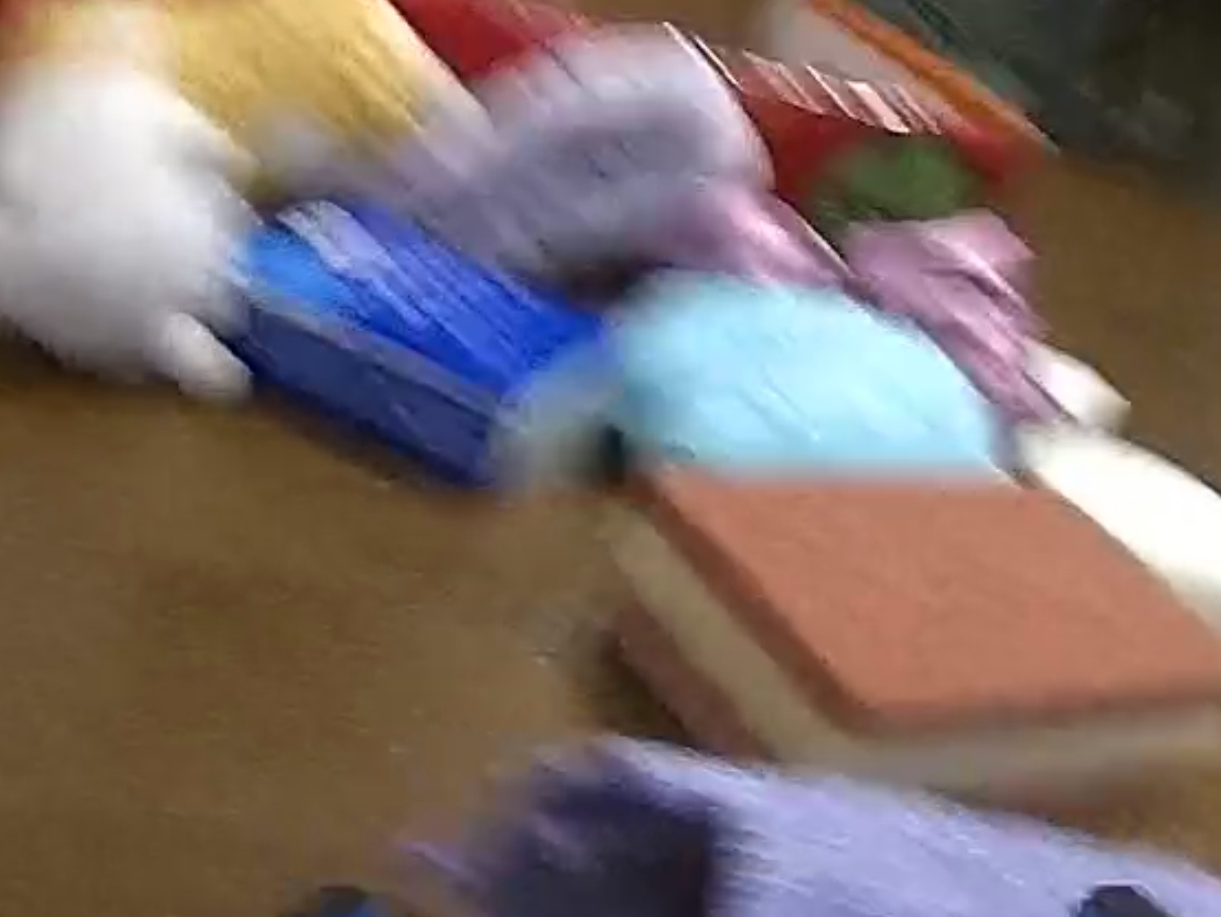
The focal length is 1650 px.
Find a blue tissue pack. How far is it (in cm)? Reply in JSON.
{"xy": [369, 322], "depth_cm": 31.7}
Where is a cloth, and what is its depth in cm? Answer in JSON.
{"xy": [737, 371], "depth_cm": 34.4}
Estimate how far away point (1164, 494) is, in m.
0.355
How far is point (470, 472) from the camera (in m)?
0.322
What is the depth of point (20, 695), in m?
0.222
